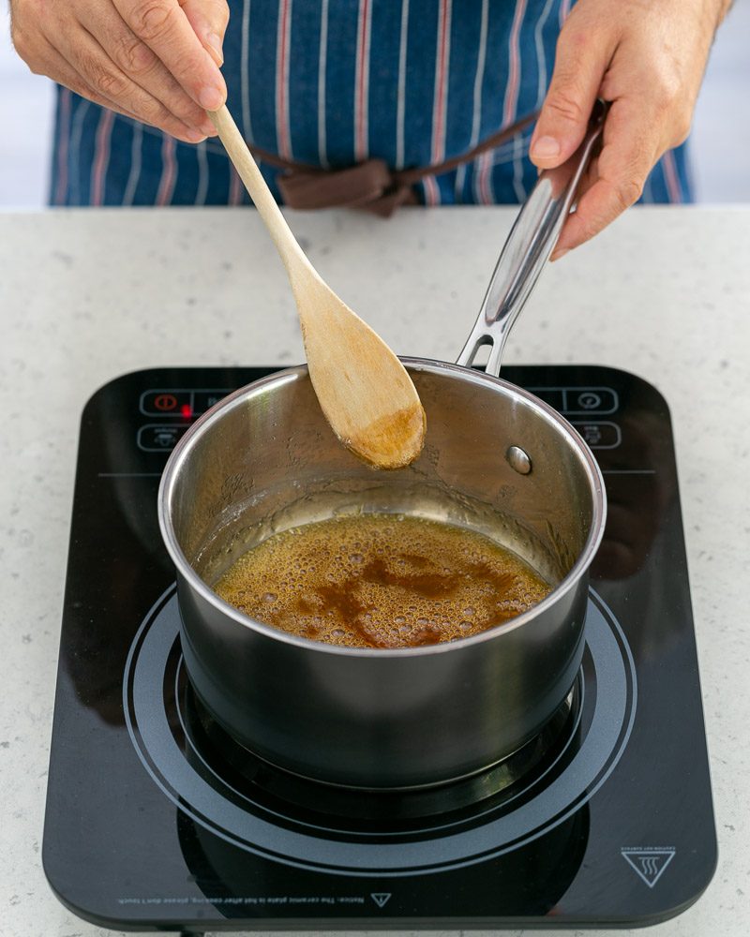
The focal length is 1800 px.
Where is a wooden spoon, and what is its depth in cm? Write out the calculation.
Position in the image: (337, 340)
Endpoints: (217, 112), (405, 464)
Span in pixels = sqrt((405 - 217)^2 + (464 - 112)^2) = 399 px
True span: about 17.4 cm
Distance = focal length * true span / span in pixels = 1800 * 17.4 / 399 = 78.5 cm
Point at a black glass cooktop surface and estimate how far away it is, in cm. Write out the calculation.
Position in the image: (371, 848)
Endpoints: (57, 717), (704, 736)
Span in pixels = sqrt((704 - 57)^2 + (736 - 717)^2) = 647 px
True span: about 26.0 cm
Distance = focal length * true span / span in pixels = 1800 * 26.0 / 647 = 72.3 cm
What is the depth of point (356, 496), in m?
0.873
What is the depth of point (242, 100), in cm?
105.2
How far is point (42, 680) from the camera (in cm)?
77.2
